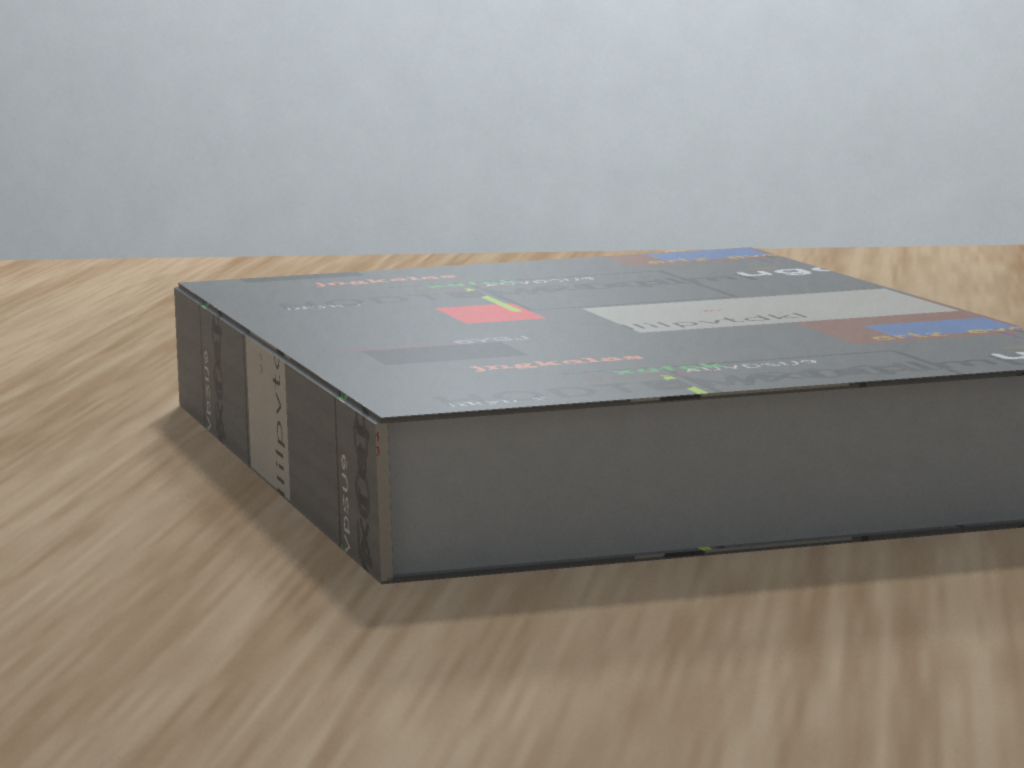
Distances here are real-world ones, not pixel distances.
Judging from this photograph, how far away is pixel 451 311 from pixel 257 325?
0.130ft

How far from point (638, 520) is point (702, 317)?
3.80 inches

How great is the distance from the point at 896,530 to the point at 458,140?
2.608 metres

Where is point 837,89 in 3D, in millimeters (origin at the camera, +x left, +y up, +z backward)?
(-315, 285, -3037)

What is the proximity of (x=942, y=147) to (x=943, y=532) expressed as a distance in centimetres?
253.1

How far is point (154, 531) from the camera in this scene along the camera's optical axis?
1.813ft

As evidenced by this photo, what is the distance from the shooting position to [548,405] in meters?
0.508

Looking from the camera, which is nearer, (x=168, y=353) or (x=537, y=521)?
(x=537, y=521)

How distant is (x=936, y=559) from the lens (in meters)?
0.511

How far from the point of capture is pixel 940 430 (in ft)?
1.735

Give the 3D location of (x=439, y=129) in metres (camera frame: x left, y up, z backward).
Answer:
(0.072, 0.253, -3.124)

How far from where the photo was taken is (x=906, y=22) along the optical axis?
3013mm

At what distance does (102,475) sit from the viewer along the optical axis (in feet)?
1.996

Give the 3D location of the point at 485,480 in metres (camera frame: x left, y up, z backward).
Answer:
(0.004, -0.016, -0.509)

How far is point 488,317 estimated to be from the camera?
2.016 feet

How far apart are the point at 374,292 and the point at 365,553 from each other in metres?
0.152

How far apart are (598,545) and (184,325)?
18.5 cm

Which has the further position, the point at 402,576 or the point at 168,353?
the point at 168,353

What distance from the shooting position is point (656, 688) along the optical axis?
0.434m

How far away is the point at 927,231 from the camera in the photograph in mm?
3040
